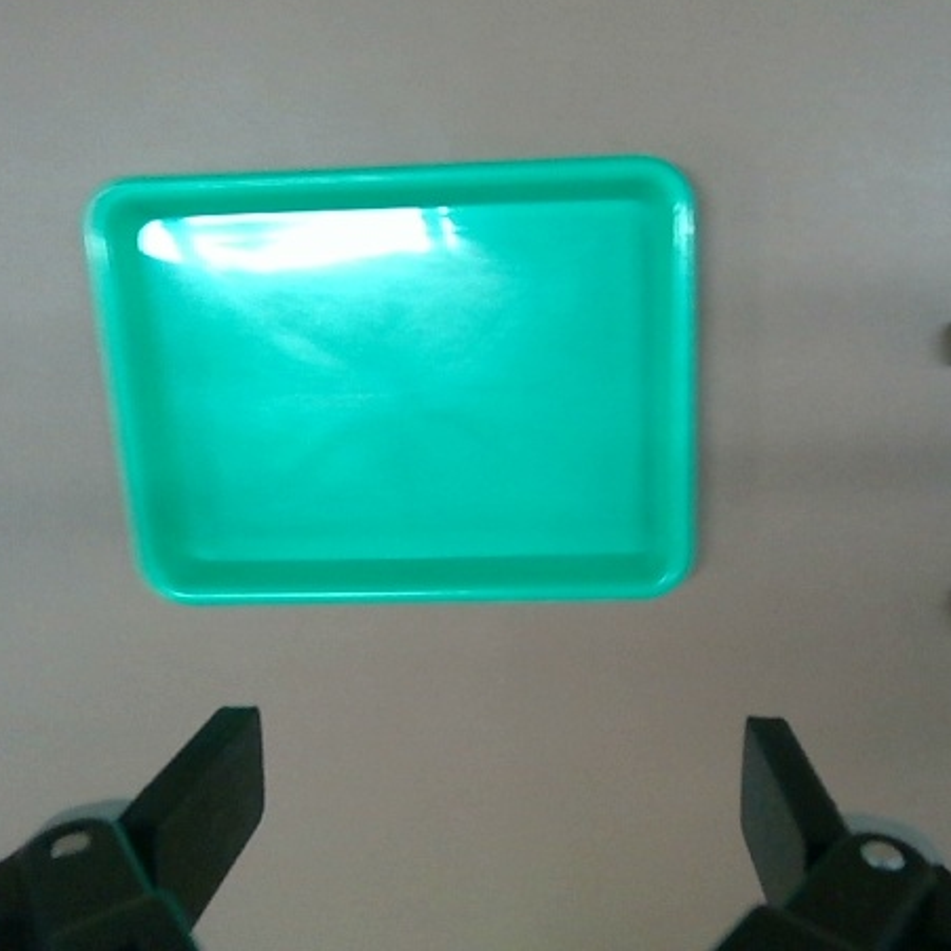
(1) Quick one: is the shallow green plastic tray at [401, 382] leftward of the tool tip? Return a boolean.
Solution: True
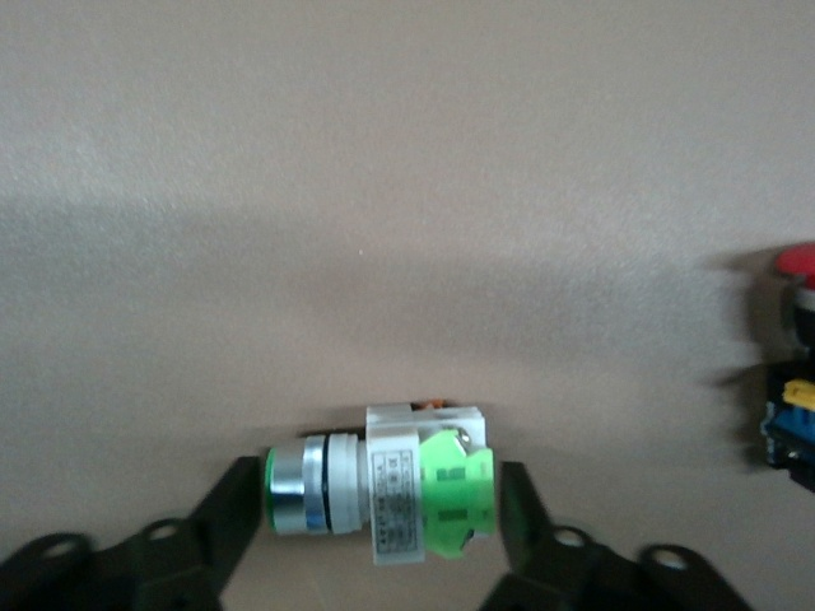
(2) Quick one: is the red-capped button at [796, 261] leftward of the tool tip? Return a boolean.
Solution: False
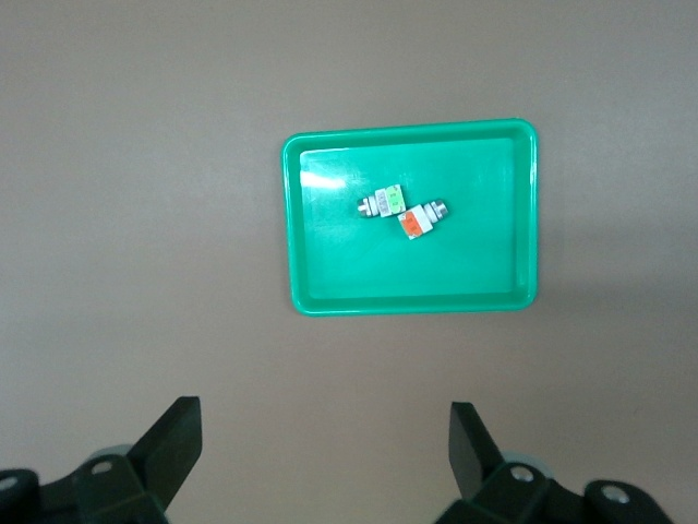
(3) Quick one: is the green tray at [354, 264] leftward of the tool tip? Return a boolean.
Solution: False
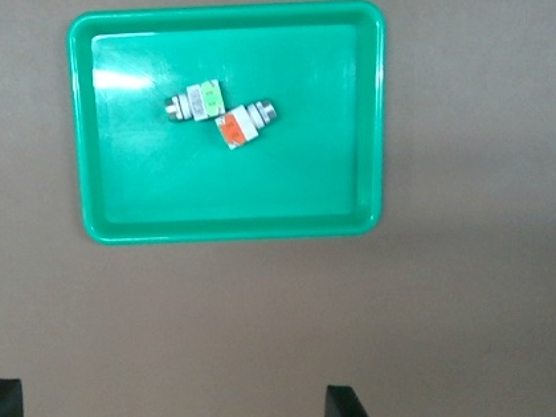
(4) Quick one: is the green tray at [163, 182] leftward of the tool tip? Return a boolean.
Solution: True
